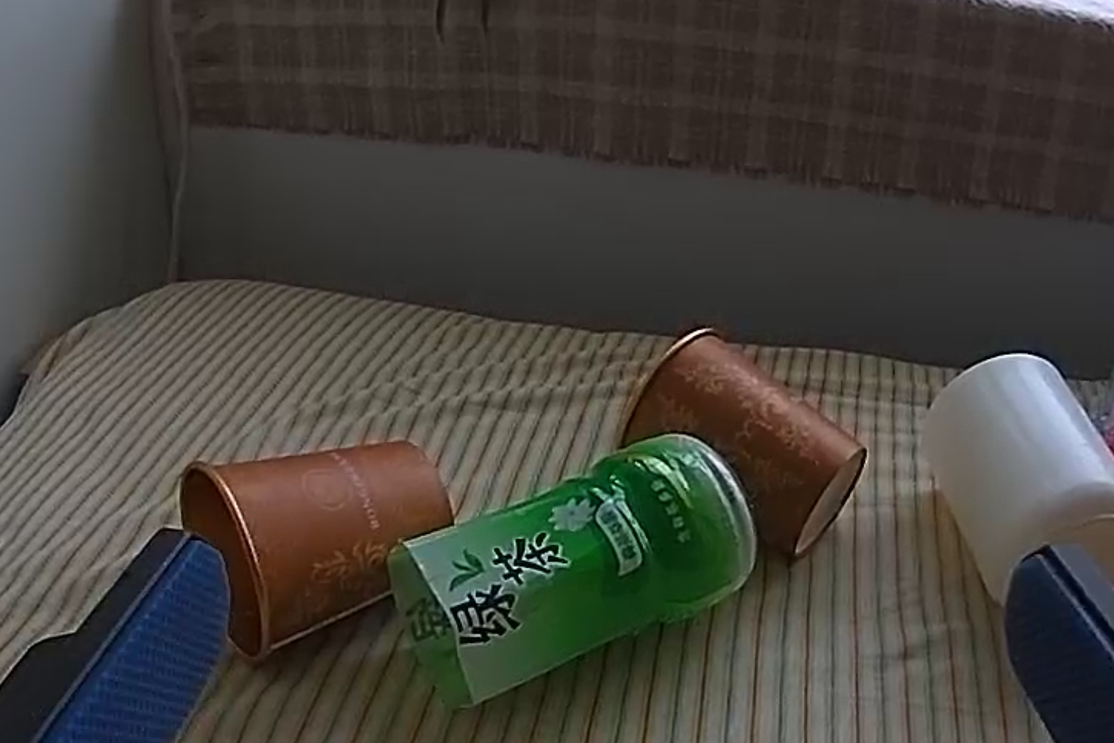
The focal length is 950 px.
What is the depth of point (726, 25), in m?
0.544
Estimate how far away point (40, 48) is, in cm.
47.2
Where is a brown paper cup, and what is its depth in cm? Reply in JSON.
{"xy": [301, 536], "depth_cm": 28.6}
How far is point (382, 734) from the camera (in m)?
0.280
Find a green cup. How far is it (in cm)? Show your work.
Pixel: (643, 542)
Endpoints: (544, 492), (605, 642)
Span in pixels = sqrt((605 - 544)^2 + (642 - 492)^2) = 162 px
True span ≈ 5.3 cm
Distance = focal length * true span / span in pixels = 950 * 5.3 / 162 = 31.1 cm
